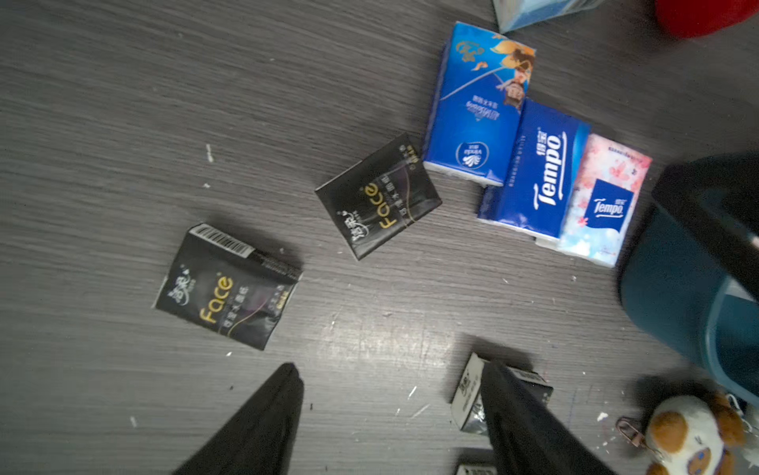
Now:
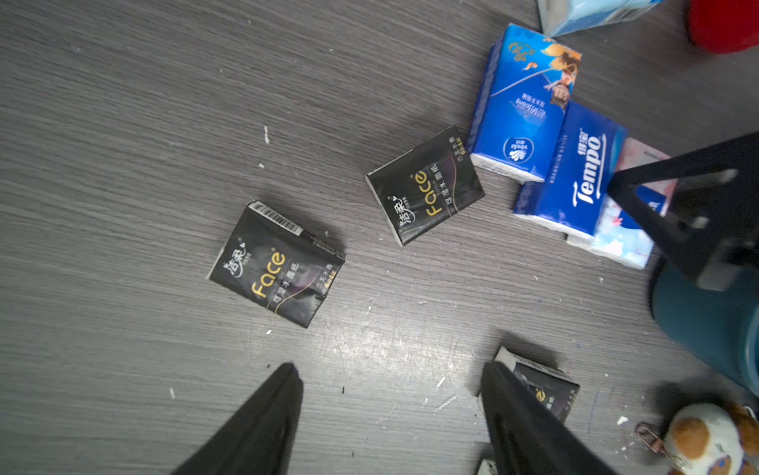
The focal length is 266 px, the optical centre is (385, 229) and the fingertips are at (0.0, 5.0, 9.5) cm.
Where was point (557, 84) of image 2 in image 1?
[510, 84]
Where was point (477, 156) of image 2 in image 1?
[430, 164]
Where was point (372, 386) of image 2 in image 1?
[341, 401]
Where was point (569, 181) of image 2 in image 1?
[529, 184]
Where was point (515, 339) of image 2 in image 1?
[487, 344]
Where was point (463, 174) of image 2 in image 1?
[416, 183]
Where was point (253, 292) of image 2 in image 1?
[202, 318]
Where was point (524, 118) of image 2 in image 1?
[476, 122]
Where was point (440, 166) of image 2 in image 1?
[392, 177]
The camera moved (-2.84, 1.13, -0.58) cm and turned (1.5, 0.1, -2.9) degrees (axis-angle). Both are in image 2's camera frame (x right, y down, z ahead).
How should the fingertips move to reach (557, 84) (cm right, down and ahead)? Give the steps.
In image 1: (510, 84)
Lens distortion: small
Without the rotation = (510, 84) rotated by (-1.5, -0.1, 2.9) degrees = (515, 99)
Disparity in x = 515 - 557 = -42 px
Pixels from centre = 515 - 385 = 130 px
Depth = (focal length * move right - pixels from centre * move ahead) / disparity = (266 * (-2.84) - 130 * (-0.58)) / (-42) = (-755.44 - (-75.4)) / (-42) = -680.04 / (-42) = 16.2 cm
Right of the camera: about 10.5 cm
Down from the camera: about -8.3 cm
From the fingertips = (right, down, depth) - fingertips = (10.5, -8.3, 16.2) - (0.0, 5.0, 9.5) = (10.5, -13.3, 6.7) cm
Is that point where the fingertips would close? no
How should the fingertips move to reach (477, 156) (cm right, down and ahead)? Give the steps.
In image 1: (430, 164)
Lens distortion: small
Without the rotation = (430, 164) rotated by (-1.5, -0.1, 2.9) degrees = (432, 174)
Disparity in x = 432 - 477 = -45 px
Pixels from centre = 432 - 385 = 47 px
Depth = (focal length * move right - pixels from centre * move ahead) / disparity = (266 * (-2.84) - 47 * (-0.58)) / (-45) = (-755.44 - (-27.26)) / (-45) = -728.18 / (-45) = 16.2 cm
Right of the camera: about 5.6 cm
Down from the camera: about -4.2 cm
From the fingertips = (right, down, depth) - fingertips = (5.6, -4.2, 16.2) - (0.0, 5.0, 9.5) = (5.6, -9.2, 6.7) cm
Is that point where the fingertips would close? no
